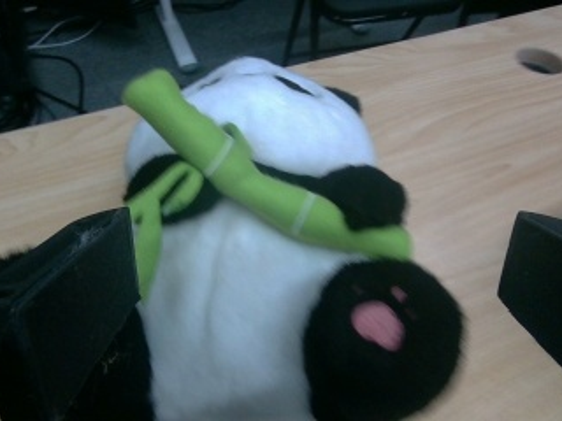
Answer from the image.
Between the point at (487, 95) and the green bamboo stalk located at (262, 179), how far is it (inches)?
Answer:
It comes to 12.2 inches.
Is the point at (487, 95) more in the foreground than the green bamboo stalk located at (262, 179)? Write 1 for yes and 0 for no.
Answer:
0
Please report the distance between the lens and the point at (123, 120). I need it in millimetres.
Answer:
The camera is 336 millimetres from the point at (123, 120).
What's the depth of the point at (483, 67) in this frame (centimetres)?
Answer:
Close to 38.8 centimetres.
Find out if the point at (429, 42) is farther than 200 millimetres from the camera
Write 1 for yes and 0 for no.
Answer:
1
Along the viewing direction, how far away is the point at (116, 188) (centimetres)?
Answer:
The camera is 28.9 centimetres from the point at (116, 188).
